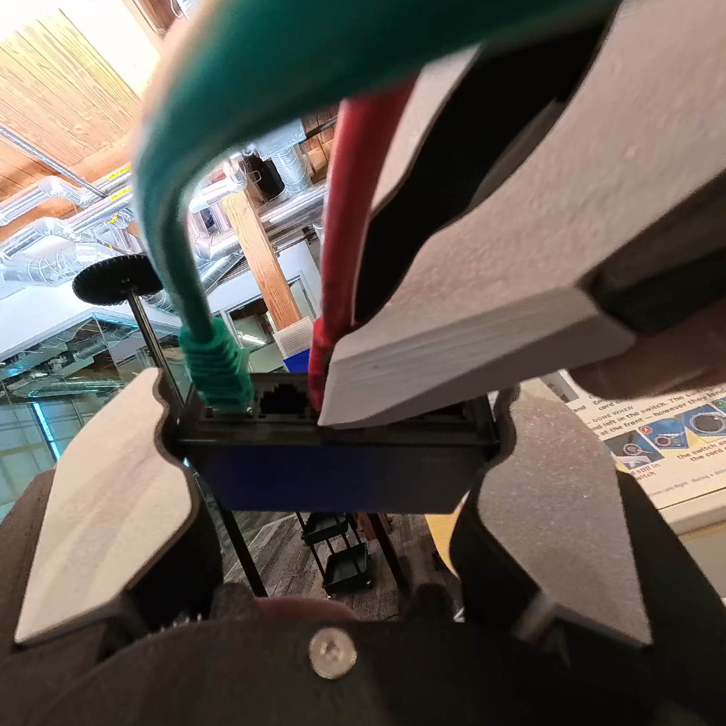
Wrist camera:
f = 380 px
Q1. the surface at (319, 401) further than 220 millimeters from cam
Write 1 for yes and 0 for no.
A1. 0

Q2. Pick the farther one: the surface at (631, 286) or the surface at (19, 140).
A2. surface at (19, 140)

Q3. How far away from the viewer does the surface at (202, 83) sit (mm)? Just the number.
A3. 31

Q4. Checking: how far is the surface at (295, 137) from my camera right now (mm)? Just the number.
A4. 2399

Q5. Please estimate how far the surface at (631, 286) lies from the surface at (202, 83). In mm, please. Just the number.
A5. 41

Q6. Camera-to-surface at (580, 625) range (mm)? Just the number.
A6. 55

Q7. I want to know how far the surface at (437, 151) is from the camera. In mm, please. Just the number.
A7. 71

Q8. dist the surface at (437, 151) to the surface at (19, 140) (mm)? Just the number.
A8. 2951

